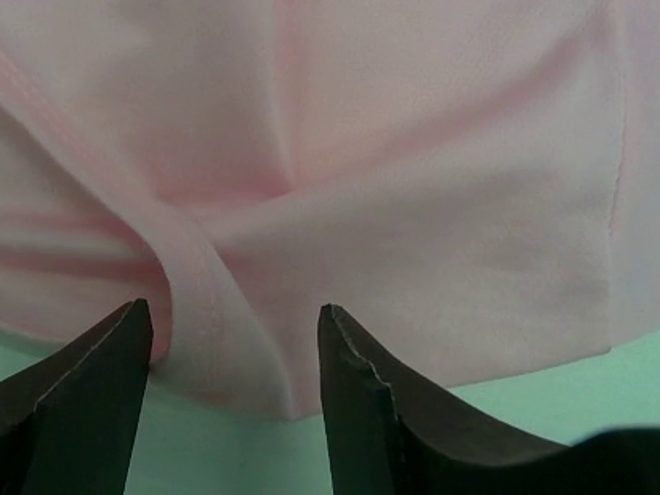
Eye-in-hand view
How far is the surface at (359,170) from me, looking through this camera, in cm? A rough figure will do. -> The depth is 17 cm.
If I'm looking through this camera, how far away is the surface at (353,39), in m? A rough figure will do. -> The camera is 0.17 m from the surface at (353,39).
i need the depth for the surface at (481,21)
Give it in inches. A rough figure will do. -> Depth: 7 in.
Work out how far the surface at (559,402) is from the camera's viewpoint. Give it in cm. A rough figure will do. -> Looks like 19 cm.
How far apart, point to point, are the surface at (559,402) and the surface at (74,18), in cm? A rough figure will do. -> Looks like 17 cm.
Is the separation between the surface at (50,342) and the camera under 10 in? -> Yes.
